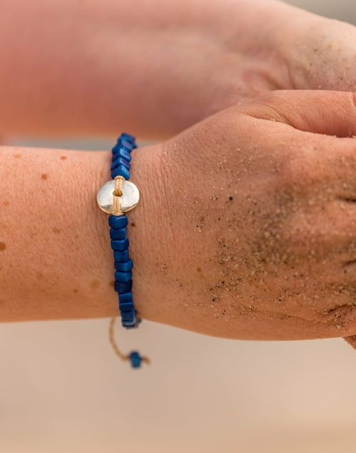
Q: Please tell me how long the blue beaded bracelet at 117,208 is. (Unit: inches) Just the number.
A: 3.0
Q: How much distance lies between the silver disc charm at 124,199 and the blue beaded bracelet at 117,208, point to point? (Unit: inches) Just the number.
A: 0.2
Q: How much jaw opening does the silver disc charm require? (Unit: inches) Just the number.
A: 0.5
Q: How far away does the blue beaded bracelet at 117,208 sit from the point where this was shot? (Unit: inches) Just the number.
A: 9.9
